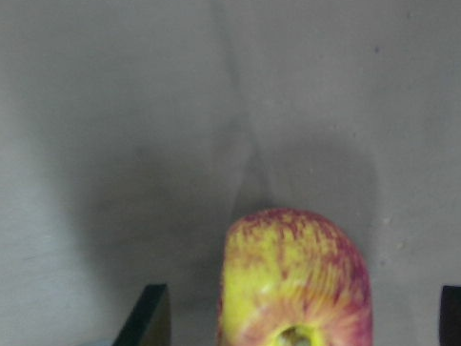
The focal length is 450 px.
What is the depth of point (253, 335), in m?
0.169
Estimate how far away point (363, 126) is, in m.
0.219
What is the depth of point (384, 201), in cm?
22.8
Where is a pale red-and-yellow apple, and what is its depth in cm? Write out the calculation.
Pixel: (295, 310)
Edge pixels: (221, 295), (370, 295)
Size in pixels = 370 − 221 = 149 px
Physical size ≈ 5.9 cm
Depth = focal length × physical size ÷ size in pixels = 450 × 5.9 ÷ 149 = 17.8 cm
